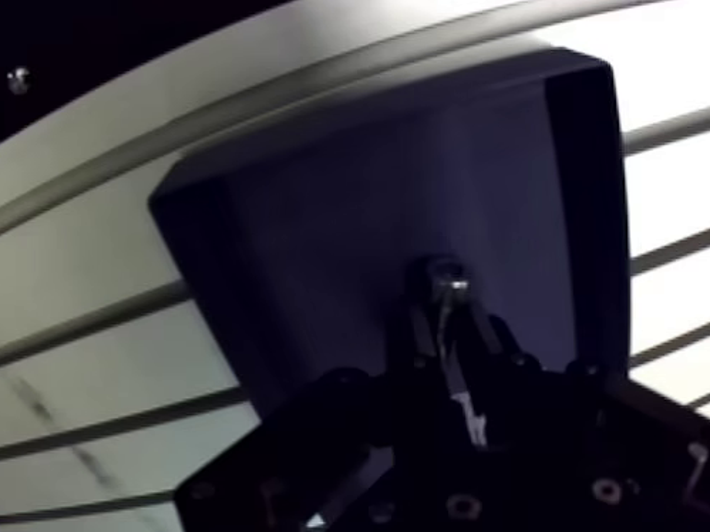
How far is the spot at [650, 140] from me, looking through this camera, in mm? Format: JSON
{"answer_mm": 169}
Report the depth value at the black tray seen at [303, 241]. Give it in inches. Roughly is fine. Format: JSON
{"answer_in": 7}
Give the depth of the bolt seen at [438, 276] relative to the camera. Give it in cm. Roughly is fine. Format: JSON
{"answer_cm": 17}
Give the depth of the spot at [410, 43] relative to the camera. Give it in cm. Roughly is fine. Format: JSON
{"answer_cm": 15}
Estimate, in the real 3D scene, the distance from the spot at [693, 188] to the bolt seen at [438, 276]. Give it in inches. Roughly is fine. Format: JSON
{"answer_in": 4}
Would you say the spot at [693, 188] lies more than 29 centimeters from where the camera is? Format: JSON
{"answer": false}
